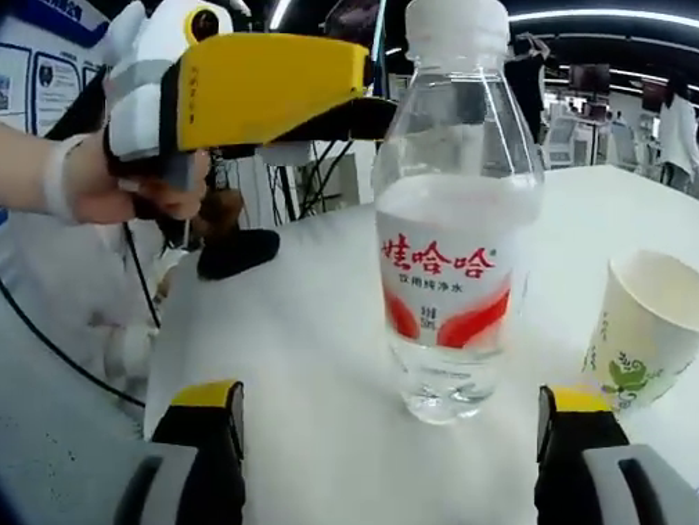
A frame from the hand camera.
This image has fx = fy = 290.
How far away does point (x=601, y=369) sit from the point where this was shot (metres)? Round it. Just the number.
0.09
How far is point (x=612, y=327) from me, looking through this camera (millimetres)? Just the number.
85
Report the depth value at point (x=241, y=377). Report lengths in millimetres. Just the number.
174
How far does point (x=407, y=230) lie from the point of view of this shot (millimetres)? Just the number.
77
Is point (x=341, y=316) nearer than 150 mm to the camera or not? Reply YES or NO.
NO
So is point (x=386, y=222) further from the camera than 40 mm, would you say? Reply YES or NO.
YES
